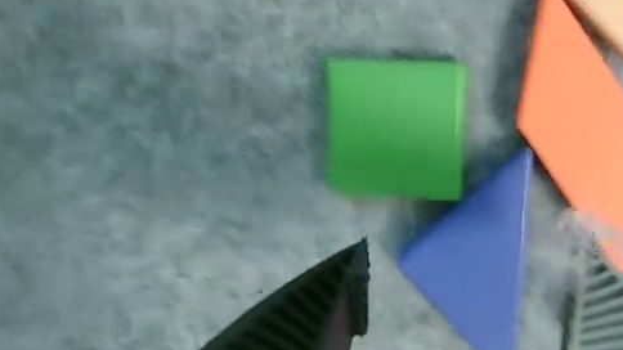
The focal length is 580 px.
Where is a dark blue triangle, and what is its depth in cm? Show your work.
Pixel: (479, 259)
Endpoints: (401, 256), (524, 266)
Span in pixels = sqrt((524 - 401)**2 + (266 - 256)**2) = 123 px
True span ~ 3.3 cm
Distance = focal length * true span / span in pixels = 580 * 3.3 / 123 = 15.6 cm
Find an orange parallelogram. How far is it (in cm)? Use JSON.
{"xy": [588, 134], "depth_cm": 14.4}
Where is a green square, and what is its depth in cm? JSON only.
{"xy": [395, 128], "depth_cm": 15.0}
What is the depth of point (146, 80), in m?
0.168
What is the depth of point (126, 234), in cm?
17.9
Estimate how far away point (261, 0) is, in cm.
15.8
